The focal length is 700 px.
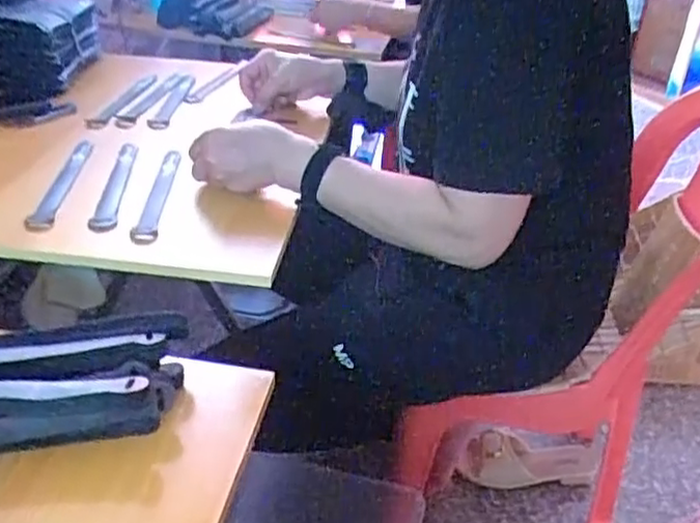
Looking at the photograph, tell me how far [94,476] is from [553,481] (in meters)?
0.77

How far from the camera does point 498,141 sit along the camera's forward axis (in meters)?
0.79

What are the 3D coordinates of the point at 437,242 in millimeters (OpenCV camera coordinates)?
(88, -19, 703)

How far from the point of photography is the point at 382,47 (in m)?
1.48

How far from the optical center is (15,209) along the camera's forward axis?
2.276 feet

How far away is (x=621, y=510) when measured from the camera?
1.10 meters

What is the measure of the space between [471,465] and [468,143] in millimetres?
552

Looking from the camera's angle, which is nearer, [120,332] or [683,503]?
[120,332]

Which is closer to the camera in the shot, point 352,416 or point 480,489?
point 352,416

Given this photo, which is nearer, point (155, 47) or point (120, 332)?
point (120, 332)

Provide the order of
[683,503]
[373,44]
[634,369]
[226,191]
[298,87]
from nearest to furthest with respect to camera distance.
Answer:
[226,191] < [634,369] < [298,87] < [683,503] < [373,44]

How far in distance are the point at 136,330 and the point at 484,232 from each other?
340 millimetres

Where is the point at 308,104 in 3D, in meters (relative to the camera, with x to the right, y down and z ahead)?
(-0.060, -0.228, 1.014)

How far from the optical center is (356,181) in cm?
70.2

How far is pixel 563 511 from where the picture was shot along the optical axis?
3.508 ft

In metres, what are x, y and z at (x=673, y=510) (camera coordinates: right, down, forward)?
(0.506, 0.389, 1.092)

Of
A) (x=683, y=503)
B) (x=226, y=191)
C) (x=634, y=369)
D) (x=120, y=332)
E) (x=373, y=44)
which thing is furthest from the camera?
(x=373, y=44)

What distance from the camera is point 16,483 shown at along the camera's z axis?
0.55m

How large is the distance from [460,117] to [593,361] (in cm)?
39.3

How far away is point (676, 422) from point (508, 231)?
2.507 feet

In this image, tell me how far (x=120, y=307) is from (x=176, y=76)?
440 mm

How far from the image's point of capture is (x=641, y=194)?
1.03m

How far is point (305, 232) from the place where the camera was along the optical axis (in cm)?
72.8
